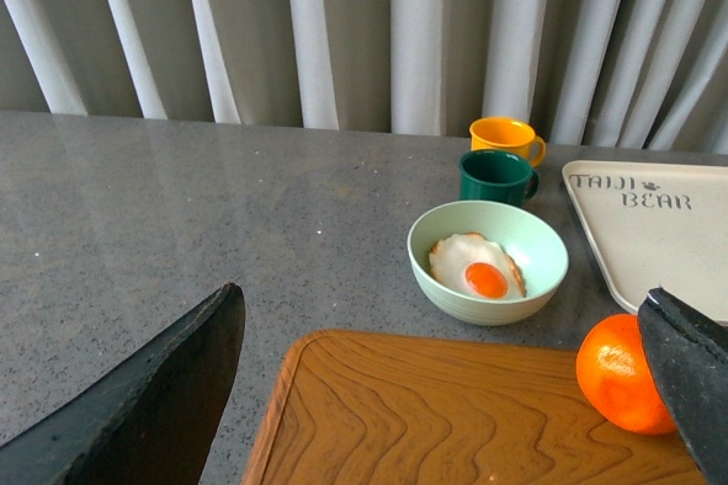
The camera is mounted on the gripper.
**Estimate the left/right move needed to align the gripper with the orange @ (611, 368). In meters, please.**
0.121 metres to the right

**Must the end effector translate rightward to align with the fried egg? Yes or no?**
yes

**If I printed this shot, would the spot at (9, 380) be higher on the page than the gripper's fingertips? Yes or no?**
no

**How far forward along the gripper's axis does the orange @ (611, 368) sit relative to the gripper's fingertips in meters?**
approx. 0.122 metres

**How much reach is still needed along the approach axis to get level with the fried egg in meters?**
approx. 0.257 metres

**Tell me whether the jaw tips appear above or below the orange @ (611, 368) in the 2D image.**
above

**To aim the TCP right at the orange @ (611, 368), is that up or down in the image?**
down

